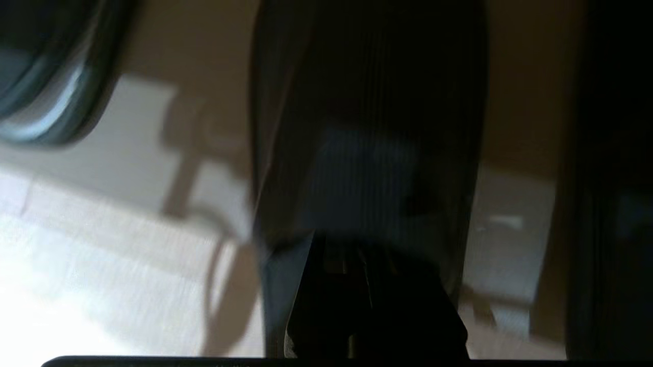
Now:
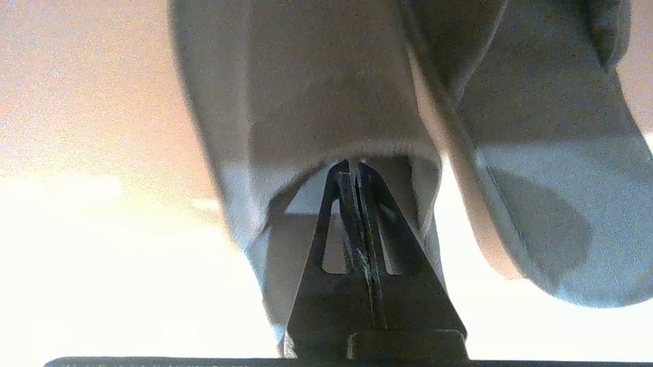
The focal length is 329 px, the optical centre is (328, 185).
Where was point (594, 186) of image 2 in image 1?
out of view
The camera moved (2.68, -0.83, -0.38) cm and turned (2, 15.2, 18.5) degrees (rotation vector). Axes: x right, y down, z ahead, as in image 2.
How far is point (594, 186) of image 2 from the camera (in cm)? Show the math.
Match in image 1: out of view, so can't triangulate
Estimated depth ≈ 14.9 cm
